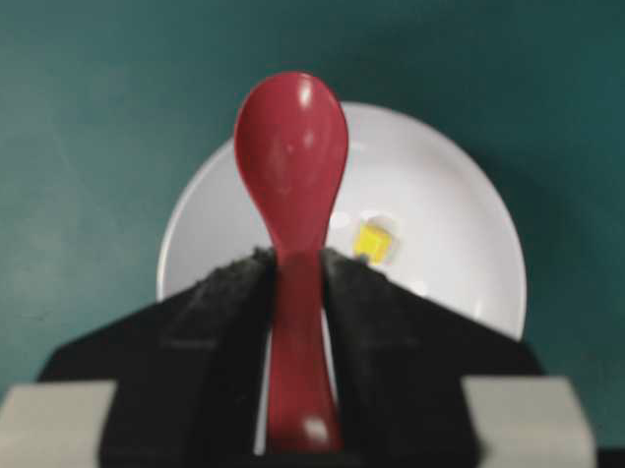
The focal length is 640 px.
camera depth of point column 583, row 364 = 13 inches
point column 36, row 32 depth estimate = 16 inches
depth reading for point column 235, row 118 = 14 inches
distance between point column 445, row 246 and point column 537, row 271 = 2 inches
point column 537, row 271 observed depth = 13 inches
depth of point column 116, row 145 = 15 inches
